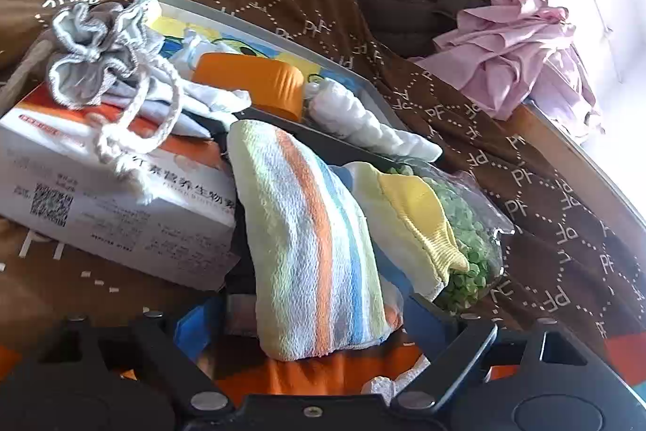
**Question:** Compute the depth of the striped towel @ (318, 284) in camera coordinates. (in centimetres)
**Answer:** 15.5 centimetres

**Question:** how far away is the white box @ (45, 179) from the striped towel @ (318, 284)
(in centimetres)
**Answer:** 12.6 centimetres

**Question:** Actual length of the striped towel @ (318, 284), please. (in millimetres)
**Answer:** 110 millimetres

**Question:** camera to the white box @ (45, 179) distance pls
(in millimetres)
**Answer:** 110 millimetres

